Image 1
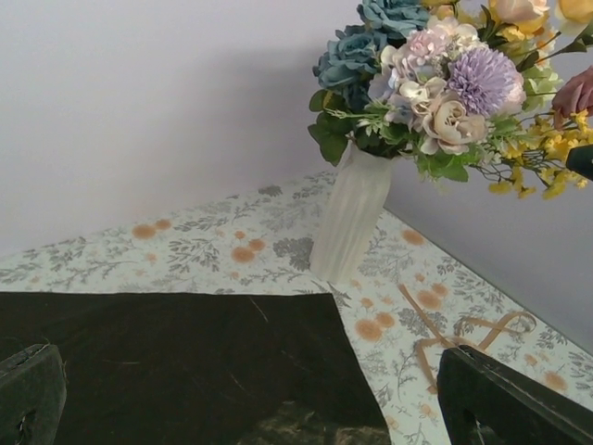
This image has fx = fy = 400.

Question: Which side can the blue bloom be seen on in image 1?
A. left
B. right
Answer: B. right

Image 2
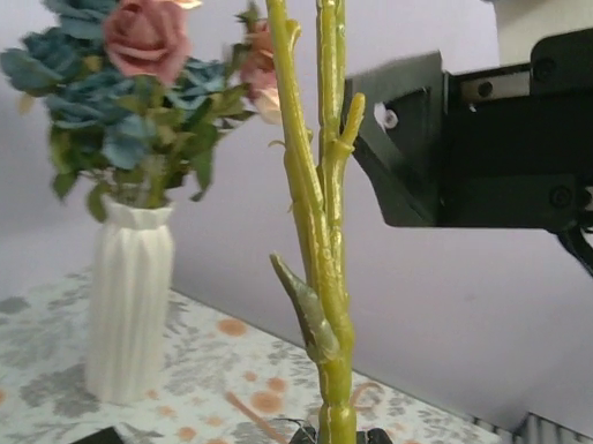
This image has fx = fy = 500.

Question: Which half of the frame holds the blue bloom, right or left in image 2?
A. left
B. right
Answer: A. left

